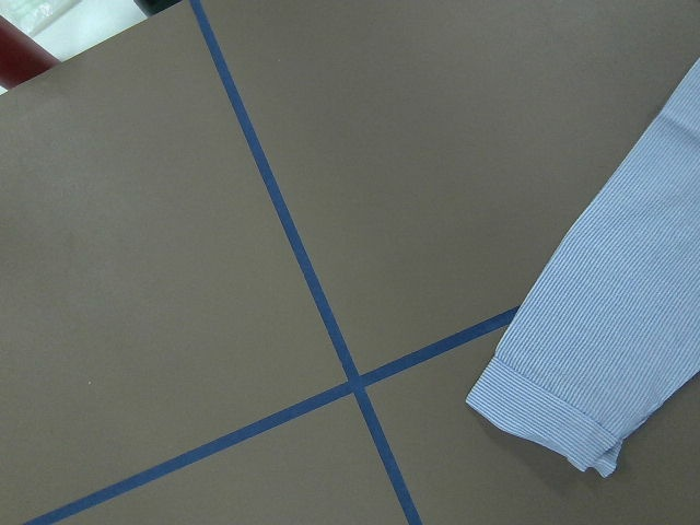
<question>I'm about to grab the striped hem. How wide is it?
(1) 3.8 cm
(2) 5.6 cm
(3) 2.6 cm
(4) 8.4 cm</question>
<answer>(1) 3.8 cm</answer>
